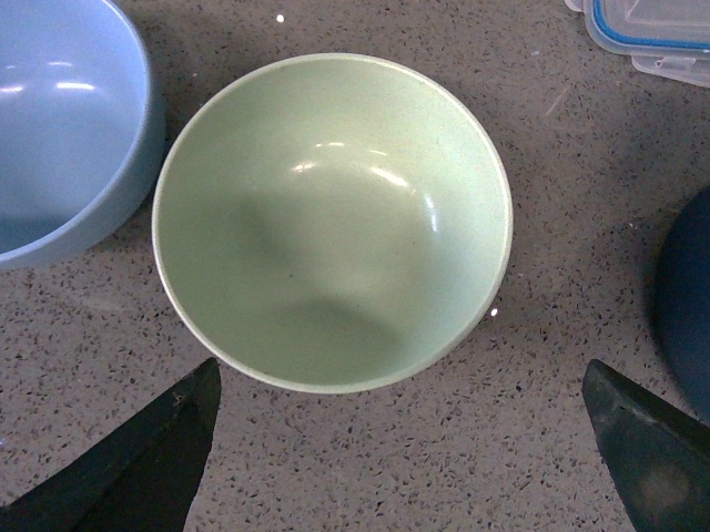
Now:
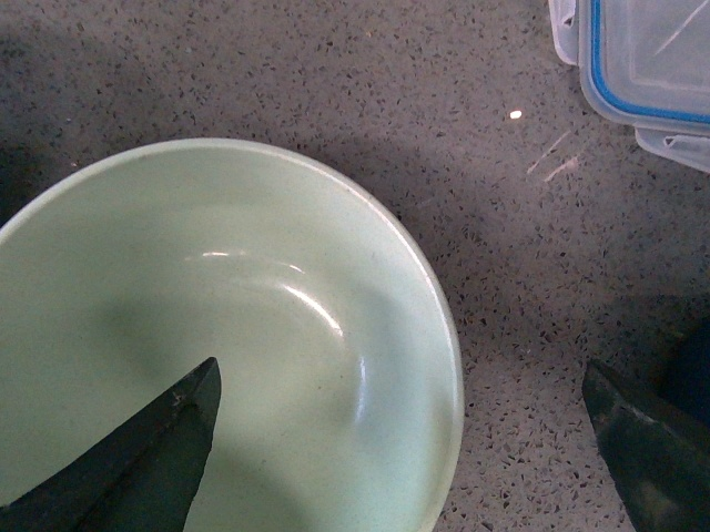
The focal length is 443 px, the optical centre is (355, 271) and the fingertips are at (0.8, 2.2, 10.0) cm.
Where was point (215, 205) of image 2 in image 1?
[320, 107]
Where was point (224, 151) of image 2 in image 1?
[329, 62]
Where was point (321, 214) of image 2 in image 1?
[401, 107]
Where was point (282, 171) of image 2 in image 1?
[371, 73]
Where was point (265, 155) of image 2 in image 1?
[359, 62]
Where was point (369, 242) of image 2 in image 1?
[440, 126]
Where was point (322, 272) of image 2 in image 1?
[401, 154]
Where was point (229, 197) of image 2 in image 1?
[331, 100]
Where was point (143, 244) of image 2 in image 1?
[268, 142]
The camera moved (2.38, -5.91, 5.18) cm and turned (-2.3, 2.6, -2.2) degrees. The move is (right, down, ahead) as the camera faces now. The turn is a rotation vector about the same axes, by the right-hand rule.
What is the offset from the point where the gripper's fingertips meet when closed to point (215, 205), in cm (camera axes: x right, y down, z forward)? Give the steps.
Match in image 1: (320, 107)
Lens distortion: small
With the camera's turn undone = (320, 107) rotated by (2.3, -2.6, 2.2) degrees = (306, 84)
Disparity in y = 84 - 205 = -121 px
Pixels from centre = 84 - 271 = -187 px
Depth = (focal length × move down - pixels from centre × move ahead) / disparity = (443 × (-5.91) - (-187) × 5.18) / (-121) = (-2618.13 - (-968.66)) / (-121) = -1649.47 / (-121) = 13.6 cm
Right of the camera = (x - centre x) × depth / focal length = (215 - 355) × 13.6 / 443 = -4.3 cm
Down from the camera = (y - centre y) × depth / focal length = (205 - 271) × 13.6 / 443 = -2.0 cm
Offset = (right, down, depth) - fingertips = (-4.3, -2.0, 13.6) - (0.8, 2.2, 10.0) = (-5.1, -4.2, 3.6) cm
Is that point where the fingertips would close? no
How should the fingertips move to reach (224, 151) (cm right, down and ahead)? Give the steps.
Match in image 1: (329, 62)
Lens distortion: small
With the camera's turn undone = (329, 62) rotated by (2.3, -2.6, 2.2) degrees = (317, 38)
Disparity in y = 38 - 151 = -113 px
Pixels from centre = 38 - 271 = -233 px
Depth = (focal length × move down - pixels from centre × move ahead) / disparity = (443 × (-5.91) - (-233) × 5.18) / (-113) = (-2618.13 - (-1206.94)) / (-113) = -1411.19 / (-113) = 12.5 cm
Right of the camera = (x - centre x) × depth / focal length = (224 - 355) × 12.5 / 443 = -3.7 cm
Down from the camera = (y - centre y) × depth / focal length = (151 - 271) × 12.5 / 443 = -3.4 cm
Offset = (right, down, depth) - fingertips = (-3.7, -3.4, 12.5) - (0.8, 2.2, 10.0) = (-4.5, -5.6, 2.5) cm
Is that point where the fingertips would close? no
